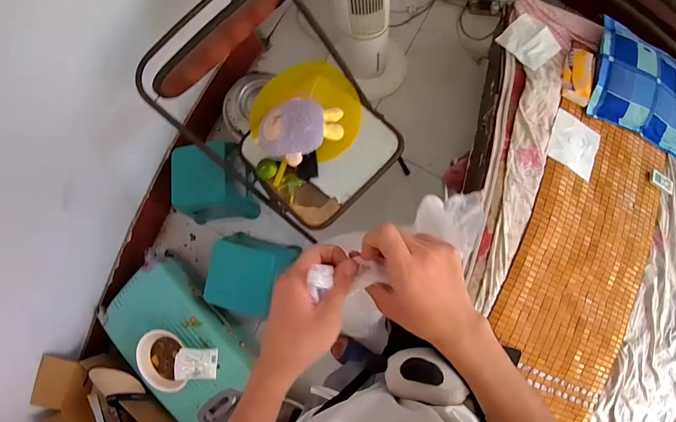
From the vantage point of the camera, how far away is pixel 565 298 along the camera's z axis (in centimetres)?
90.9

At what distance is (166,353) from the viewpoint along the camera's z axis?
1159 millimetres

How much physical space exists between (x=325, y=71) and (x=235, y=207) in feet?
1.956

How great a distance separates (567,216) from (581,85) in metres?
0.403

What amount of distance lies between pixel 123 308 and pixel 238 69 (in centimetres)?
110.9

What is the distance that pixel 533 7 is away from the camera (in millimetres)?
954

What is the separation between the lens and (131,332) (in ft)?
3.801

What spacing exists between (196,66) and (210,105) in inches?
28.27

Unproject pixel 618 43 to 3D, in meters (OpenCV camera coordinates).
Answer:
(0.922, -0.559, 0.884)

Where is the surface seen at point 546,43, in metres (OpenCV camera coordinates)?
(0.655, -0.528, 0.959)

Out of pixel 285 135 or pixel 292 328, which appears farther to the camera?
pixel 285 135

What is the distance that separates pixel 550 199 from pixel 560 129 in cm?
22.7

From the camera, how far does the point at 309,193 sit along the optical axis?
1.016m

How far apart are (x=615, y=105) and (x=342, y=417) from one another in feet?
3.829

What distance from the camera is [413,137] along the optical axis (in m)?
1.424

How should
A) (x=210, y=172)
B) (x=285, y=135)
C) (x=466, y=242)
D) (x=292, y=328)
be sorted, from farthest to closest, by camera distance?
(x=210, y=172) > (x=285, y=135) > (x=466, y=242) > (x=292, y=328)

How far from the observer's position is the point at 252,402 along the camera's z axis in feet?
0.988

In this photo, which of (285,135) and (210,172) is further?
(210,172)

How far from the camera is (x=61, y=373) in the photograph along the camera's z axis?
107.9 centimetres

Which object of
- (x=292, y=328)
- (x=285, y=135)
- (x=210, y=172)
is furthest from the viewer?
(x=210, y=172)

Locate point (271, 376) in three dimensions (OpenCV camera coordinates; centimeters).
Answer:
(-5.8, 14.6, 30.6)

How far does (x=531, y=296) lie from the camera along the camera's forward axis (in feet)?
3.013

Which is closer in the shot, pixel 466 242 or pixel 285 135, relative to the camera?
pixel 466 242
